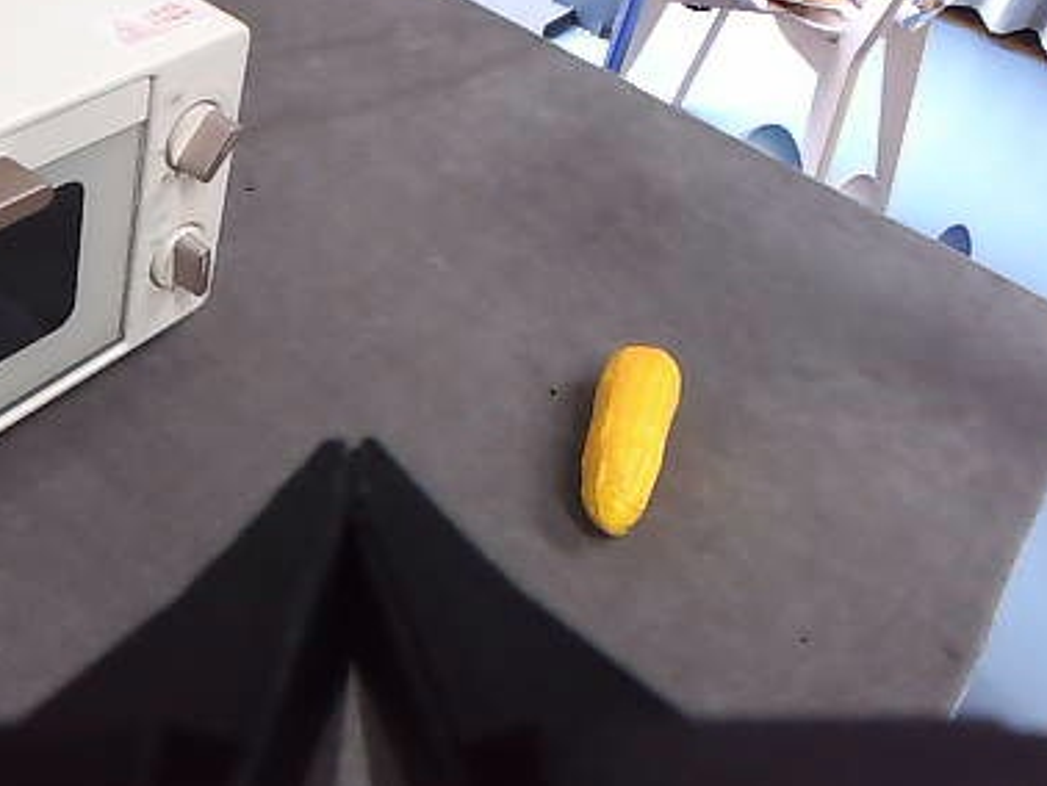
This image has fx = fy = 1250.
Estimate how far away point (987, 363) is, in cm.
84.2
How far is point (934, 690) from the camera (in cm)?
61.7
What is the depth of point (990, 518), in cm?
72.1
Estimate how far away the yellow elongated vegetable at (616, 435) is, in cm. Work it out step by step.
Actual size ≈ 4.0 cm
Edges: (589, 429), (664, 448)
Apparent size = √((664 - 589)² + (448 - 429)²) = 77 px
Depth = focal length · actual size / apparent size = 1250 · 4.0 / 77 = 64.9 cm
